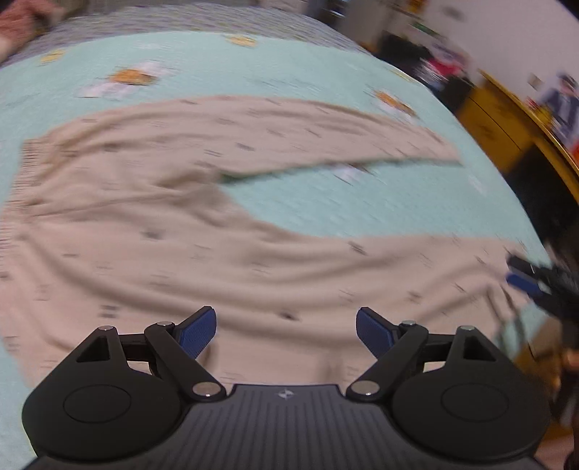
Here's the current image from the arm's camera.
The z-distance from the camera to the surface at [401, 92] is 60.5 cm.
The real-world distance between the surface at [354, 429] and the surface at [227, 118] is approximately 34.7 cm.
The segment joining the surface at [277, 72] and the surface at [401, 92] has a length of 37.3 cm.
The distance between the lens and the surface at [227, 118] is 31.3 cm.
Between the surface at [93, 152] and the surface at [277, 72], the one closer to the camera is the surface at [93, 152].
